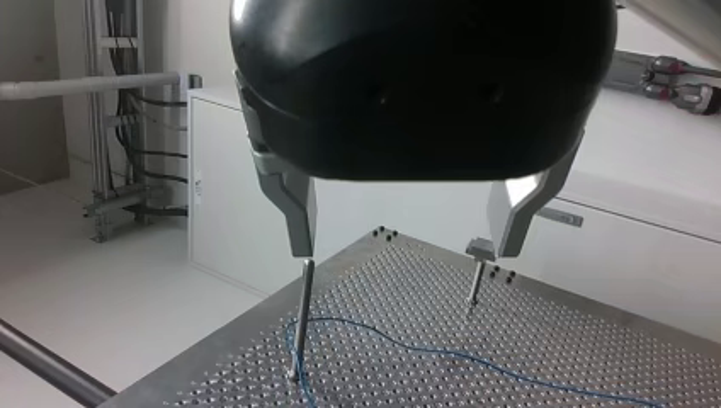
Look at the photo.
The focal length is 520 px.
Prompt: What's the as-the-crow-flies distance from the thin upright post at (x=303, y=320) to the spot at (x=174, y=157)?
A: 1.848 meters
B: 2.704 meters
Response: A

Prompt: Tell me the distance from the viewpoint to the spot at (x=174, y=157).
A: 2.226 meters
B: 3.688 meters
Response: A

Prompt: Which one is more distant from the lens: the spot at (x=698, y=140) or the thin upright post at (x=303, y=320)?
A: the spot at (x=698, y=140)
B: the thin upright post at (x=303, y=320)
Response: A

